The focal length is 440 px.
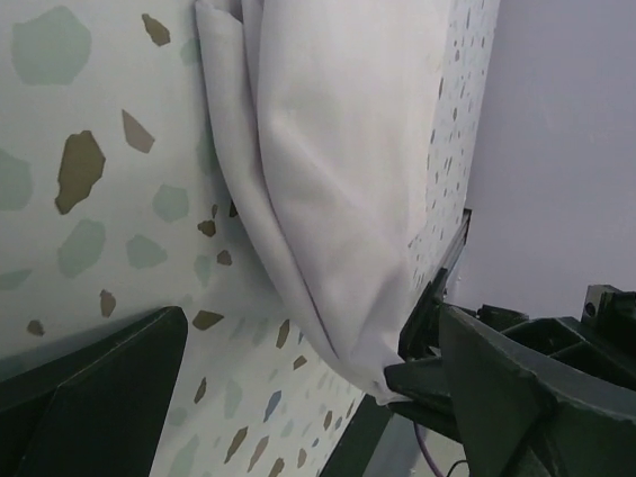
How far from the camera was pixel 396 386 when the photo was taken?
178 mm

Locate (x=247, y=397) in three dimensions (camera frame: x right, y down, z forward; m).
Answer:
(-0.034, 0.077, 0.213)

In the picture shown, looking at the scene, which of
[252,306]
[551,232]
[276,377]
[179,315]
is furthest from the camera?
[551,232]

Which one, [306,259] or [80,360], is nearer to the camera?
[80,360]

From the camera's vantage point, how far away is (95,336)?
0.409 feet

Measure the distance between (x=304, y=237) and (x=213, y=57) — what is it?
6.5cm

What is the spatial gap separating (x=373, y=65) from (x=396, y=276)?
0.321 ft

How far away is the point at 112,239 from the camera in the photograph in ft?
0.401

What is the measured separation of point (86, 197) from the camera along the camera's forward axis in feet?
0.369

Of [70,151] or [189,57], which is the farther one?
[189,57]

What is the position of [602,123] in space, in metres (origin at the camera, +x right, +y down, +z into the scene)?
(0.434, -0.176, 0.649)

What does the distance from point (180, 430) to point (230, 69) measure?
0.439 ft

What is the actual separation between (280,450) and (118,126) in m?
0.220

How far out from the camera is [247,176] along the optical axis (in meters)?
0.147

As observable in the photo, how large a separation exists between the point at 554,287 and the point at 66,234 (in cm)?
85.1

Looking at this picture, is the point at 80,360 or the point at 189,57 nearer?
the point at 80,360

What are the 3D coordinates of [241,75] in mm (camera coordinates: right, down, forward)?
(-24, -51, 138)

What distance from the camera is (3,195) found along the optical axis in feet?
0.312

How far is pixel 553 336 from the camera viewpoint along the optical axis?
18.7 centimetres

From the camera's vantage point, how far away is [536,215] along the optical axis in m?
0.753

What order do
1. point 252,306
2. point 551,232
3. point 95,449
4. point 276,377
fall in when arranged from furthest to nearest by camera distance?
point 551,232 > point 276,377 > point 252,306 > point 95,449

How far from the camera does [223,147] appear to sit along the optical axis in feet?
0.473

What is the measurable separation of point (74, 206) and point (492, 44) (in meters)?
0.666
